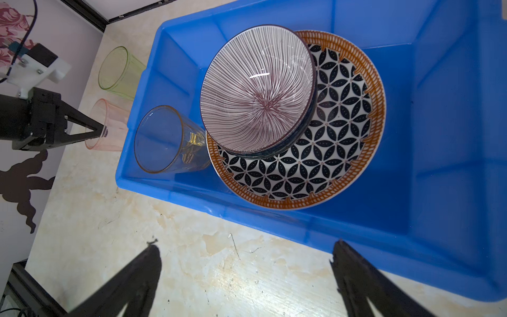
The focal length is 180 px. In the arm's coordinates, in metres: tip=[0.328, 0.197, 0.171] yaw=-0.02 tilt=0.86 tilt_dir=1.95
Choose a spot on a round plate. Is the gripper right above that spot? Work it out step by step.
Round plate: at (294, 180)
Going straight down, the gripper lands at: (274, 237)
Error right in the image: about 0.011 m
Error up in the image: about 0.051 m
Image right, in the arm's axes = (cos(yaw), sin(yaw)) = (cos(-0.02), sin(-0.02)) = (1.000, -0.020)
Image up, in the arm's axes = (-sin(yaw), cos(yaw)) = (0.020, 1.000)
Move = error right * image right + error up * image up = 0.011 * (1.000, -0.020) + 0.051 * (0.020, 1.000) = (0.012, 0.051) m
Goal = tip + move = (0.328, 0.197) + (0.012, 0.051) = (0.340, 0.248) m
Length of the move = sqrt(0.012^2 + 0.051^2) = 0.052 m
Lined up (within 0.02 m)? 0.052 >= 0.02, so no
